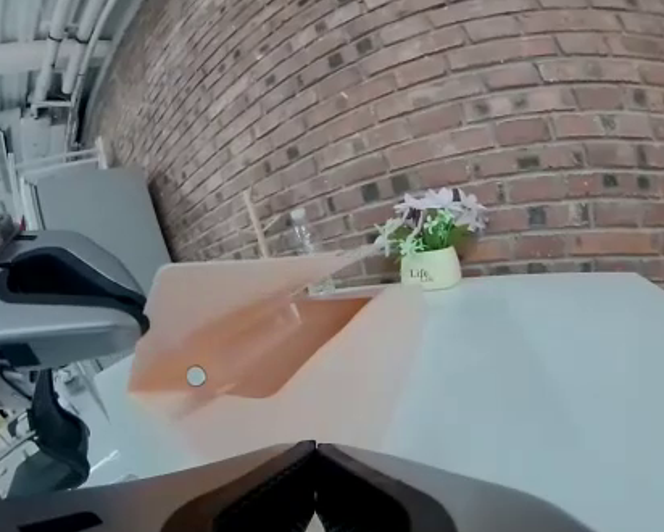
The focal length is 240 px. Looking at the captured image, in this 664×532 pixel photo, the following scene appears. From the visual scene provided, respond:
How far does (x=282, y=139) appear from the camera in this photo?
0.682 metres

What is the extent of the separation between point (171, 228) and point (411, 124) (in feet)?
3.689

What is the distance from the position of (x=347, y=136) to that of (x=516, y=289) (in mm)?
505

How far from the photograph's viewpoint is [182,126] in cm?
87.4

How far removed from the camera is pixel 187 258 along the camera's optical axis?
1.089 meters

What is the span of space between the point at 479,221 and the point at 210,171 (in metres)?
0.882

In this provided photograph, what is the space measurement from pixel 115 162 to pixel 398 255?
1.877 m

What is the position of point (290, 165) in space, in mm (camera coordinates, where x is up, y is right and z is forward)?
(291, -113, 692)

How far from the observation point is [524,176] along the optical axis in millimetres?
434

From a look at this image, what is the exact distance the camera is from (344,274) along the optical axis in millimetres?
697

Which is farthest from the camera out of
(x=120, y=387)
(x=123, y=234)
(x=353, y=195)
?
(x=123, y=234)

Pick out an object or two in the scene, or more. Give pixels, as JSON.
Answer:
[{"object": "long white table", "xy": [606, 378]}, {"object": "bare brick wall", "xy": [479, 71]}]

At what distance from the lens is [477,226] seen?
1.511 ft

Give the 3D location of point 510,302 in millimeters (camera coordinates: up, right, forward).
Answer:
(-46, 292, 351)

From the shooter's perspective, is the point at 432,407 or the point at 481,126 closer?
the point at 432,407

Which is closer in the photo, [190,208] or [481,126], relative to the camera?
[481,126]

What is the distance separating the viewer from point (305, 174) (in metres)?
0.678

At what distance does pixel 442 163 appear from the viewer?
0.511 metres
